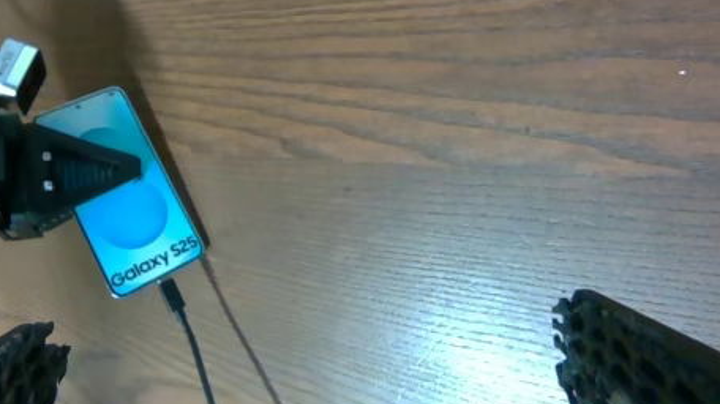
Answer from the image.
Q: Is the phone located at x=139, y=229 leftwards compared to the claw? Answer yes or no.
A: yes
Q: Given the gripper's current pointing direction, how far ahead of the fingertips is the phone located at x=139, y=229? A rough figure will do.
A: About 9 inches.
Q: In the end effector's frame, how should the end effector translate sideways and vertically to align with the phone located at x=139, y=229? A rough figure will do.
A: Left by 4 inches, then down by 5 inches.
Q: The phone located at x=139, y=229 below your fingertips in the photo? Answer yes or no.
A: No.
